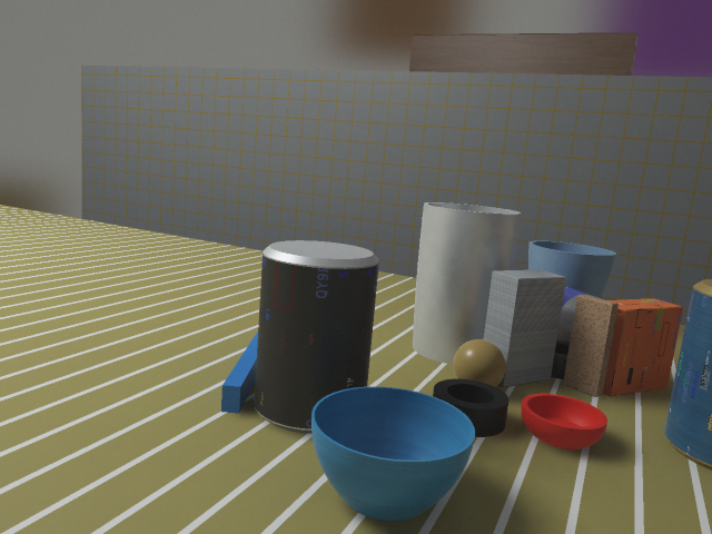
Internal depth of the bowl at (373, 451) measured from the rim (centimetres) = 3.8
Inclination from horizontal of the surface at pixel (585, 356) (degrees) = 90
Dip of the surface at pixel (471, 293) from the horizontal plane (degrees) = 89
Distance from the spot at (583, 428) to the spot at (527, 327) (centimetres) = 11.6
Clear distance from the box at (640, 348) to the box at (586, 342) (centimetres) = 0.4
